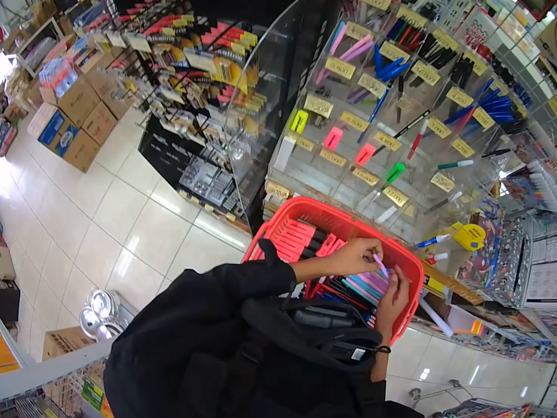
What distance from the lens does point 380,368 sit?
1.234 feet

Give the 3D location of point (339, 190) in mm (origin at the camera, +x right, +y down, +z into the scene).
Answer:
(142, -44, 535)

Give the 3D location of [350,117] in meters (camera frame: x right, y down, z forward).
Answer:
(0.131, -0.168, 0.389)

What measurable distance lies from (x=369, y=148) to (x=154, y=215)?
1.383 metres

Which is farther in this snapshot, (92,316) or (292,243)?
(92,316)

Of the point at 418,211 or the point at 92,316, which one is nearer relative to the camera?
the point at 418,211

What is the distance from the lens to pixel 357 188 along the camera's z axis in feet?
1.674

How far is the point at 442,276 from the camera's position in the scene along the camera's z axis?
494 mm

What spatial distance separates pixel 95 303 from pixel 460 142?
1.710 meters

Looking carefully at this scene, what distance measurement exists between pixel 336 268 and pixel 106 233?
5.113 ft

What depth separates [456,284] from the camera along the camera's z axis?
1.630ft

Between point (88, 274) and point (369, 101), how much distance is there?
188.5 centimetres

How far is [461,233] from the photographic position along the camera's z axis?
1.433 ft

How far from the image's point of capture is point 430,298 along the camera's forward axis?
105.5cm

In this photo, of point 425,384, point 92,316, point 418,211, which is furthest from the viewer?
point 425,384

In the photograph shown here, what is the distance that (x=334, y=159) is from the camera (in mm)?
441

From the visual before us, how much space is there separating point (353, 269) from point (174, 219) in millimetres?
1260

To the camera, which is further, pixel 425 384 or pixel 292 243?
pixel 425 384

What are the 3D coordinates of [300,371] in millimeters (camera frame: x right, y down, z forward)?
(27, 209, 247)

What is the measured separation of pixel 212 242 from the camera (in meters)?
1.391

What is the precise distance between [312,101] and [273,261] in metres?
0.304

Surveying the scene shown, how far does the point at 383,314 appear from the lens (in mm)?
434

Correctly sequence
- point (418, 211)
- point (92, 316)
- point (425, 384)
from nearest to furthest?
point (418, 211) → point (92, 316) → point (425, 384)
